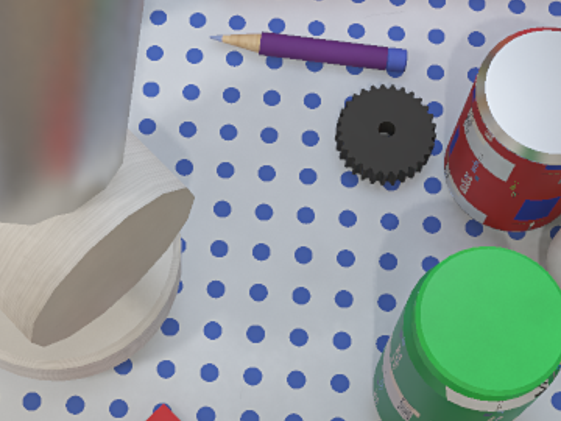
From the can at <533, 128> to the jar at <471, 351> it is 13.4 centimeters.
The picture puts the can at <533, 128> at a depth of 69.9 centimeters.
The distance between the lens and the spot at pixel <366, 141> is 79.5 centimeters.
Checking the spot at pixel <379, 325> against the jar at <471, 351>, the one with less depth is the jar at <471, 351>.
The nearer to the camera, of the spot at pixel <95, 215> and the spot at pixel <183, 262>, is the spot at pixel <95, 215>.
